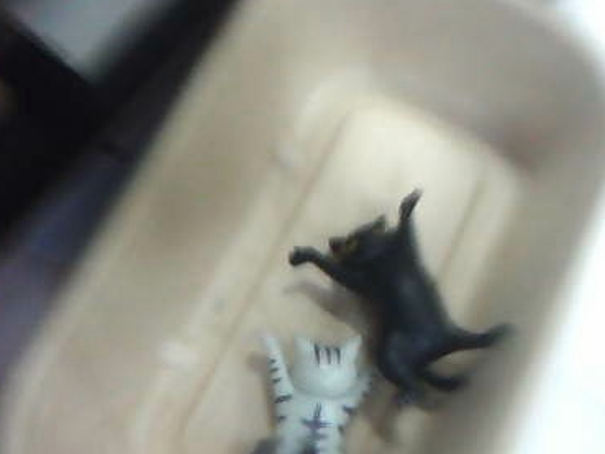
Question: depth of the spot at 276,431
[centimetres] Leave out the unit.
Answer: 21.1

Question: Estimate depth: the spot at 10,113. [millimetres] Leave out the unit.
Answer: 195

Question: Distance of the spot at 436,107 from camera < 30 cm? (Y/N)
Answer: Y

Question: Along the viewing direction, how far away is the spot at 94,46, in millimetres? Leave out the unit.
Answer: 192

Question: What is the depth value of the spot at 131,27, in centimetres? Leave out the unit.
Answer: 19.7

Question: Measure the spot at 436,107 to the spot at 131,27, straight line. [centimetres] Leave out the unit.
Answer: 9.6

